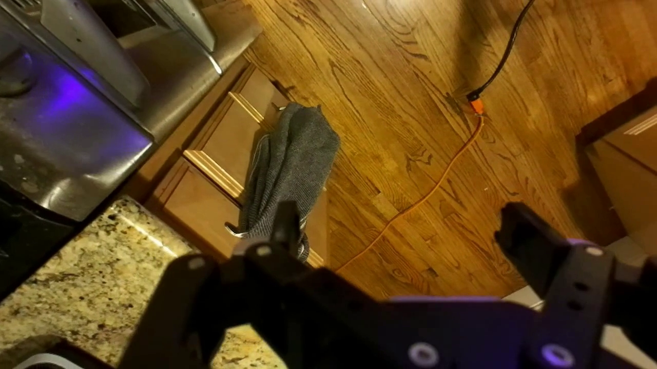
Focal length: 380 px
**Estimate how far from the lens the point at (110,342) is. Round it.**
18 inches

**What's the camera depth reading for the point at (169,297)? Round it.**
4 inches

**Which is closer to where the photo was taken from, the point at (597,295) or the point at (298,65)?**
the point at (597,295)

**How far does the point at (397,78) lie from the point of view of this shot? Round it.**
47 inches

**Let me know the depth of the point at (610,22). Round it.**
44 inches

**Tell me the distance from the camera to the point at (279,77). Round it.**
47 inches

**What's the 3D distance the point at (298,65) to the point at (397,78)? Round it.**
12 inches

